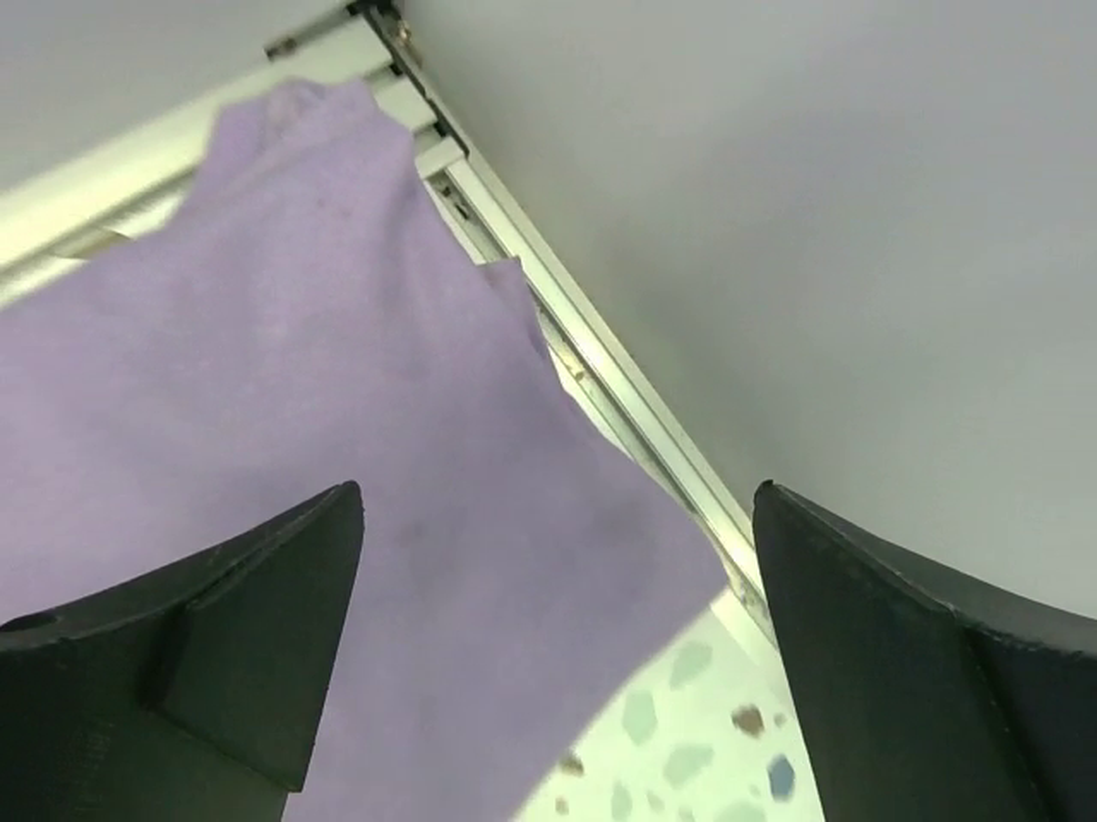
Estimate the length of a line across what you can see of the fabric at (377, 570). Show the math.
True span ≈ 22.7 cm
Edges: (97, 257), (551, 764)
Span in the image = sqrt((551 - 97)^2 + (764 - 257)^2) = 681 px
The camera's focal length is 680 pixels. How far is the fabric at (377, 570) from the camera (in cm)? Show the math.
Depth = focal length * true span / span in the image = 680 * 22.7 / 681 = 22.7 cm
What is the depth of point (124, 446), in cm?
20.9
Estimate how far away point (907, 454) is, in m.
0.19
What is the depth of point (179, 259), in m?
0.22
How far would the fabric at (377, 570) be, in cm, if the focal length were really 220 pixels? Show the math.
Depth = focal length * true span / span in the image = 220 * 22.7 / 681 = 7.3 cm
